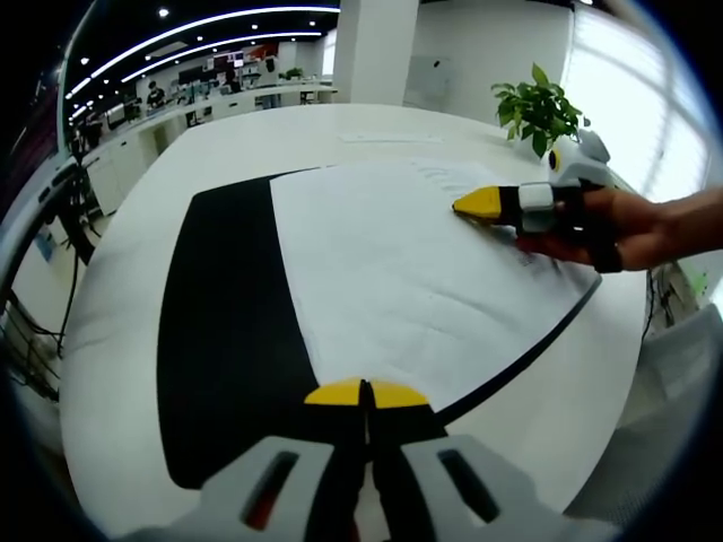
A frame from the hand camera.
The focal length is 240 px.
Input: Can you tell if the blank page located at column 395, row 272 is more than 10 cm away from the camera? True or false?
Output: True.
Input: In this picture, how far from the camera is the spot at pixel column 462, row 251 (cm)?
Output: Approx. 20.0 cm.
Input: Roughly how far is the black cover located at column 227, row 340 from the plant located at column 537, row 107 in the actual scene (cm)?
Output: Approx. 98.8 cm.
